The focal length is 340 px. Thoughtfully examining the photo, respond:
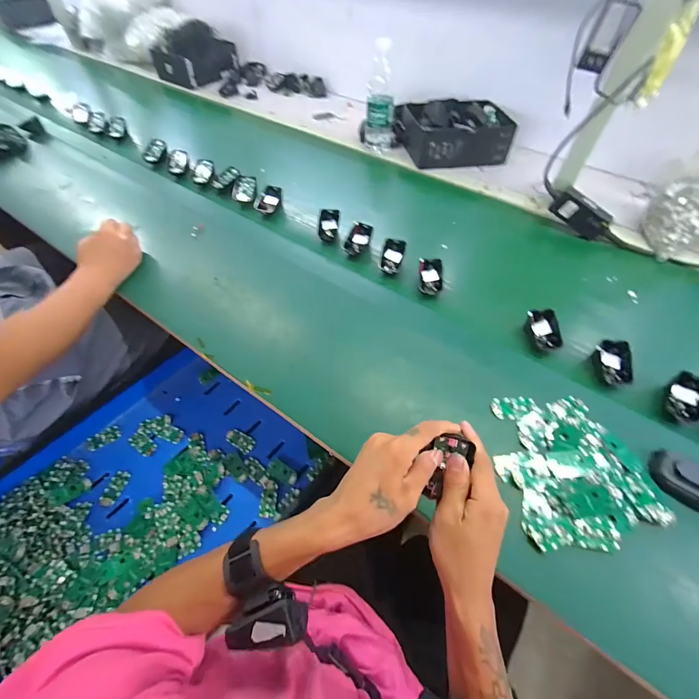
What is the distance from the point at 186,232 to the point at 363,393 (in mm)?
529

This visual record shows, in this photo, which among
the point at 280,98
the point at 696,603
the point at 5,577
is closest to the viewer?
the point at 696,603

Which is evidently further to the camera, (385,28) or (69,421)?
(385,28)

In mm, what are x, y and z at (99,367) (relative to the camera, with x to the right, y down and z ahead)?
(-505, 37, 679)

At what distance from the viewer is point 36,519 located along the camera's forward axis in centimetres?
60.6

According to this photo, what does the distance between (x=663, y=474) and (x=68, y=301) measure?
3.007 ft

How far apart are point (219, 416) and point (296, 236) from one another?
0.43m

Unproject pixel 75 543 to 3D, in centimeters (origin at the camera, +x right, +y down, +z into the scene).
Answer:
(-48.9, 34.6, 60.0)

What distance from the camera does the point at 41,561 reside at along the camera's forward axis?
1.852ft

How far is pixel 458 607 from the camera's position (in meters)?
0.28

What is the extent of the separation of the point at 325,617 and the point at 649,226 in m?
0.92

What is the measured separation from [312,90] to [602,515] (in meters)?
1.39

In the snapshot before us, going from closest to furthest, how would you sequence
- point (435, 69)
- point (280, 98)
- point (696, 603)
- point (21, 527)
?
point (696, 603) < point (21, 527) < point (435, 69) < point (280, 98)

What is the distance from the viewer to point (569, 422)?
1.489 ft

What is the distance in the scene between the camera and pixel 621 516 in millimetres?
406

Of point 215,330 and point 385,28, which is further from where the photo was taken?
point 385,28

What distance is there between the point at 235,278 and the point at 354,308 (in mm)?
245

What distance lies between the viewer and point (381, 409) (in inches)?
21.36

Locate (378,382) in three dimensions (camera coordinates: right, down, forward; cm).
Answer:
(4.7, 5.6, 55.7)

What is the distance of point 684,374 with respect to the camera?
19.06 inches

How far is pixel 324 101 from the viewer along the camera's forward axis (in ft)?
3.69

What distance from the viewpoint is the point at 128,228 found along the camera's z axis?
0.66 metres

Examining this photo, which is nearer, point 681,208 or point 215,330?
point 215,330
